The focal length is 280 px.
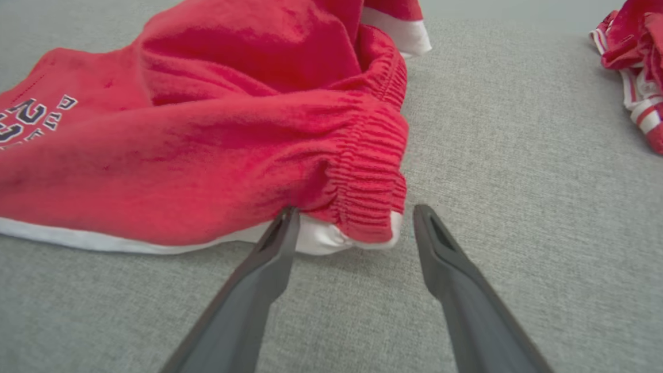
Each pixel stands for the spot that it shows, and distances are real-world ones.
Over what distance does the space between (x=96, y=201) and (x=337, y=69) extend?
0.125 meters

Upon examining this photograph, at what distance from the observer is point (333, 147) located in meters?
0.093

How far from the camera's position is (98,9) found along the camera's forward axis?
318 mm

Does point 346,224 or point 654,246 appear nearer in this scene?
point 346,224

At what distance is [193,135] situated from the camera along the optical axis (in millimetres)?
106

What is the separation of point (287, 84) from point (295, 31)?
24mm

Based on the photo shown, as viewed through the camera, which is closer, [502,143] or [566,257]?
[566,257]

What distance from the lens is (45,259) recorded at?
0.460 feet

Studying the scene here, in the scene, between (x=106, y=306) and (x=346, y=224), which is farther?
(x=106, y=306)

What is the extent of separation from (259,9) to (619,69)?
270mm

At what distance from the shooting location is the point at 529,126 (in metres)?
0.174

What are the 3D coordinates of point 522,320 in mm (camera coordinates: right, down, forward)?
(77, 54, 109)

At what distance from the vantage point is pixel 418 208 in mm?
103

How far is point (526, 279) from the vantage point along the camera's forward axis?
0.118m

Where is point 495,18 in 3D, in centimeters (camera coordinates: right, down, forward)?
(17.8, -18.3, 29.8)

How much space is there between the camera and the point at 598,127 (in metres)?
0.173

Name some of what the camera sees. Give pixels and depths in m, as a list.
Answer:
- elastic waistband (374, 187): 0.090 m

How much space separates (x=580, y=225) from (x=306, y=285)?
0.136 m
